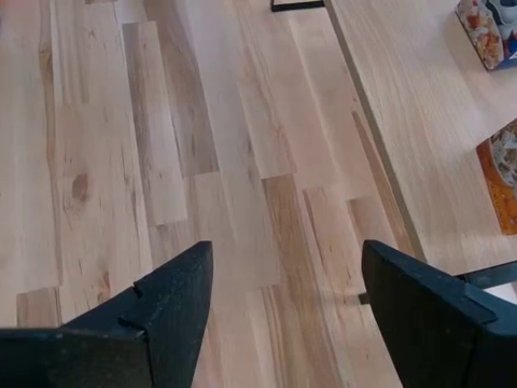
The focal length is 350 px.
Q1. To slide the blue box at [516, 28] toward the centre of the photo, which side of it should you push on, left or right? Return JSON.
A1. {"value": "right"}

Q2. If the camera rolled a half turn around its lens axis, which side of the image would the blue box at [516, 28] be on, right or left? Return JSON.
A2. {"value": "left"}

